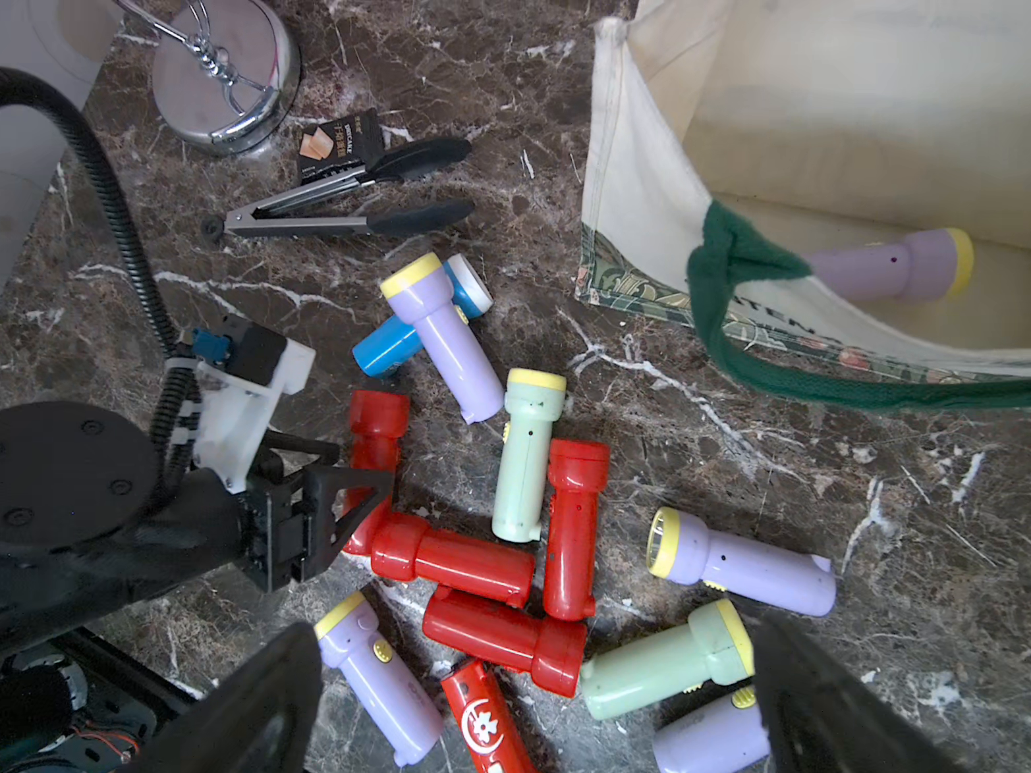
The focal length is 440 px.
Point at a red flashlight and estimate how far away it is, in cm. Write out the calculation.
Position in the image: (522, 643)
Edges: (423, 620), (581, 662)
Size in pixels = sqrt((581 - 423)^2 + (662 - 620)^2) = 163 px
Actual size ≈ 11.9 cm
Distance = focal length * actual size / size in pixels = 440 * 11.9 / 163 = 32.1 cm
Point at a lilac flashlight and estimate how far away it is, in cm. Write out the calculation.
Position in the image: (356, 651)
Edges: (332, 610), (425, 755)
Size in pixels = sqrt((425 - 332)^2 + (755 - 610)^2) = 172 px
Actual size ≈ 12.0 cm
Distance = focal length * actual size / size in pixels = 440 * 12.0 / 172 = 30.7 cm
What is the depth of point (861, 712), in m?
0.067
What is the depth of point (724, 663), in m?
0.291
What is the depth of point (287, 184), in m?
0.419
